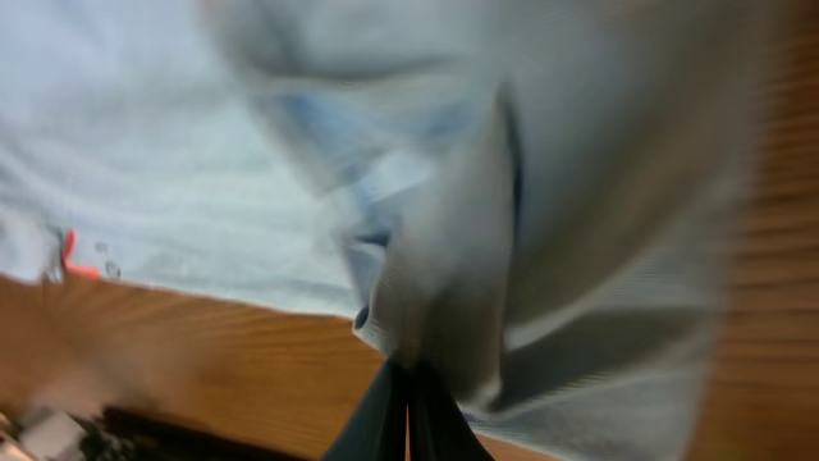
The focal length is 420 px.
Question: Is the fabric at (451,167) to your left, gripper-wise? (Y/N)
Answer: N

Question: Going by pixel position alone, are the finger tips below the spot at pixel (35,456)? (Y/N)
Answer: N

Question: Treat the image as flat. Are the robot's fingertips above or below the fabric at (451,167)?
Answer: below

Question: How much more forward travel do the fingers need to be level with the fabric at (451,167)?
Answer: 0.054 metres

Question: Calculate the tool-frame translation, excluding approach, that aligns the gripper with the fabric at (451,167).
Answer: 0.014 metres right, then 0.035 metres up

